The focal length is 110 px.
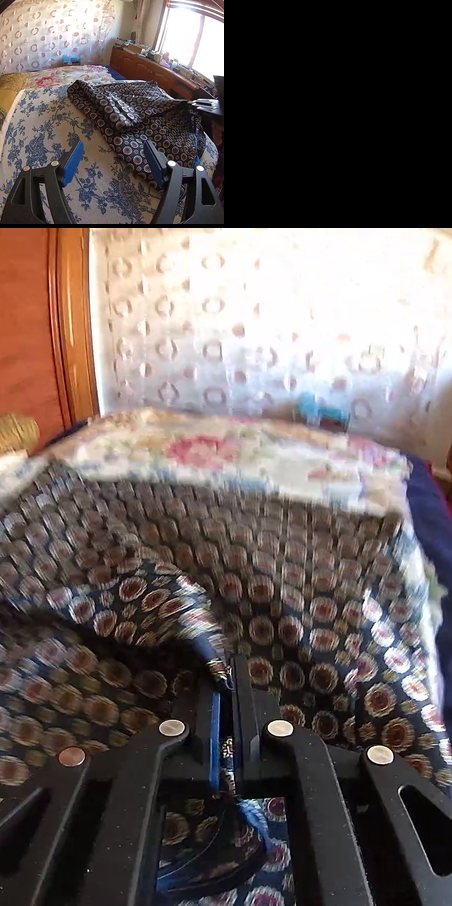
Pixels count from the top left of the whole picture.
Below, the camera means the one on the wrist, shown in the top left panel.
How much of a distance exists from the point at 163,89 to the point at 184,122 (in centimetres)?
120.9

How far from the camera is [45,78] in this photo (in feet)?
2.983

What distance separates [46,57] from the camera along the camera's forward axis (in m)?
1.435

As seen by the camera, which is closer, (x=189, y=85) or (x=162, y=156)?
(x=162, y=156)

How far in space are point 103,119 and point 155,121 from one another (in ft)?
0.401

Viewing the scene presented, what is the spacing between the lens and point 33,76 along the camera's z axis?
90.3 cm

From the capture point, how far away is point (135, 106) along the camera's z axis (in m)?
0.269

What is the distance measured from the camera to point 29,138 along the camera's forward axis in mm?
154

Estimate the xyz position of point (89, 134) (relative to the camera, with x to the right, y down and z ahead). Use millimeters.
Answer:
(-42, 42, 195)

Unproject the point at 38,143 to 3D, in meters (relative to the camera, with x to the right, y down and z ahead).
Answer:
(-0.133, 0.055, 0.153)

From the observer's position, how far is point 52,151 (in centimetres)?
15.0

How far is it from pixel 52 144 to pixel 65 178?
0.122 meters

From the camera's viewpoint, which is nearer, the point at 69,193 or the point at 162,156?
the point at 162,156

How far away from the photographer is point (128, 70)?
5.851 feet

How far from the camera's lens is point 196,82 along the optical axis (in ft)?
3.562

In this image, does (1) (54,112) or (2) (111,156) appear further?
(1) (54,112)

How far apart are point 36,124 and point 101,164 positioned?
15.6 centimetres
